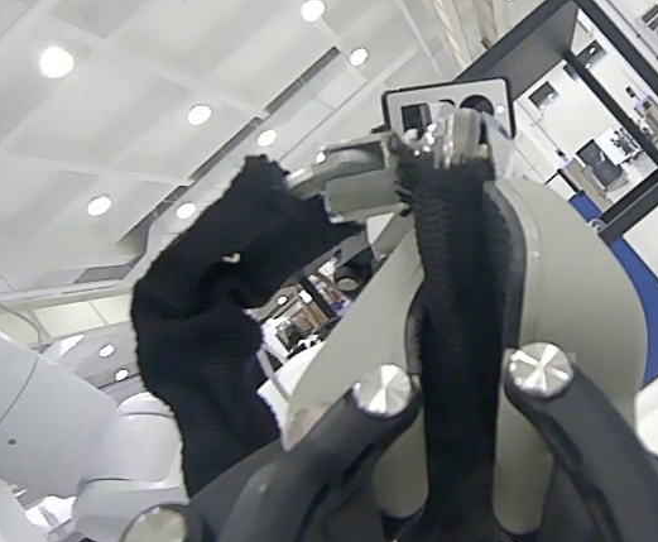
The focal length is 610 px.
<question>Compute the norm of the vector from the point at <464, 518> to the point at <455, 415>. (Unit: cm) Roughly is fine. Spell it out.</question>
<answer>Two centimetres</answer>
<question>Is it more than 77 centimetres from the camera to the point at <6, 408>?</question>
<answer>Nope</answer>
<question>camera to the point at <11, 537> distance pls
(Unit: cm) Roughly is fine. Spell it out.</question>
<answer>Six hundred thirty-one centimetres</answer>
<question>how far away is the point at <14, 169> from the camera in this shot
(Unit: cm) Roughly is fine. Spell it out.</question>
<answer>Six hundred five centimetres</answer>
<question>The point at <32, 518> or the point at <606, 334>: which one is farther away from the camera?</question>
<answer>The point at <32, 518></answer>
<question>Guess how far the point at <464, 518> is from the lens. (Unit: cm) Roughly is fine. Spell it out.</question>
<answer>Twelve centimetres</answer>
